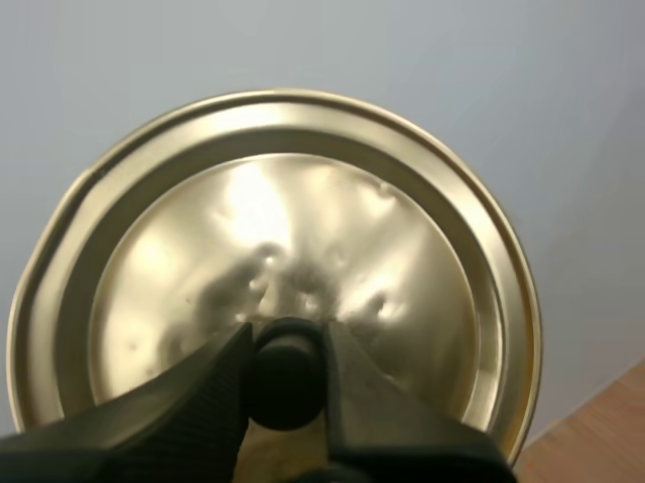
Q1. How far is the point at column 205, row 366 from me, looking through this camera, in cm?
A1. 8.9 cm.

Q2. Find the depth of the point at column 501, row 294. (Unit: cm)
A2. 13.6 cm.

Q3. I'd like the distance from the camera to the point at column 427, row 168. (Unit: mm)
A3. 132 mm.

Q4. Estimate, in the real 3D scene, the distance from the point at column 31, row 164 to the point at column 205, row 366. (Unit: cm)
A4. 33.9 cm.

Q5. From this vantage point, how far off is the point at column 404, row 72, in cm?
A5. 37.0 cm.

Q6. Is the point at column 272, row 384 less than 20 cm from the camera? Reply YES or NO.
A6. YES.

